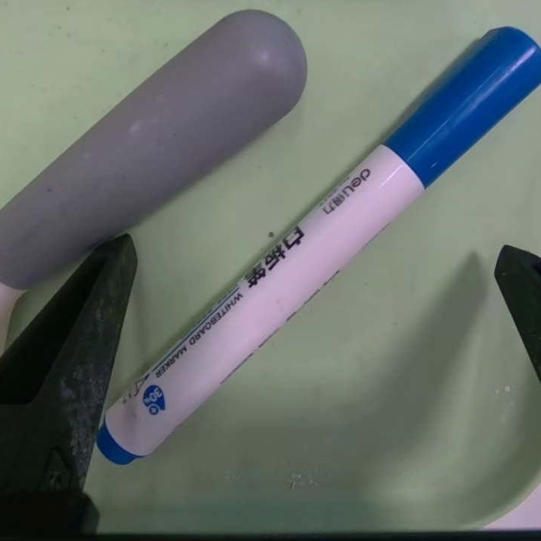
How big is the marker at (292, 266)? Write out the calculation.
True span ≈ 14.7 cm
Opposite edges: (100, 449), (532, 40)
Span in pixels = √((532 − 100)² + (449 − 40)²) = 595 px
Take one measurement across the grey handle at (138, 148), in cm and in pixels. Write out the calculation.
True span ≈ 2.2 cm
Opposite edges: (110, 112), (174, 194)
Span in pixels = √((174 − 110)² + (194 − 112)²) = 104 px
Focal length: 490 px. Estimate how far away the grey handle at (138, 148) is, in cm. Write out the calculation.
Distance from the camera = focal length × true span / span in pixels = 490 × 2.2 / 104 = 10.4 cm
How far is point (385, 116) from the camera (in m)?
0.123
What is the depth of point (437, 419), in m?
0.149
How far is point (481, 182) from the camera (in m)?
0.129
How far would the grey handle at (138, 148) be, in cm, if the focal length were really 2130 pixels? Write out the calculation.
Distance from the camera = focal length × true span / span in pixels = 2130 × 2.2 / 104 = 45.1 cm
